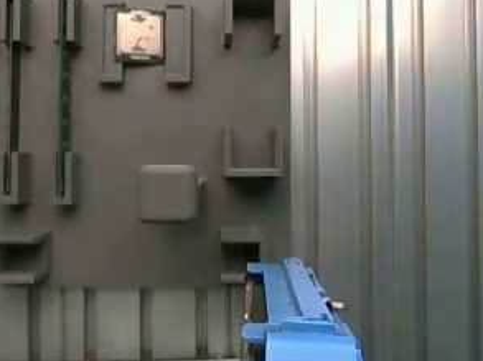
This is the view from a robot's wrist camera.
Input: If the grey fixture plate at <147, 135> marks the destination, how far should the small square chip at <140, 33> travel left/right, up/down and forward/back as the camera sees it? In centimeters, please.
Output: right: 0.4, down: 7.1, forward: 0.6
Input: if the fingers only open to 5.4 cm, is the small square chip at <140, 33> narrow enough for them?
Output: Yep
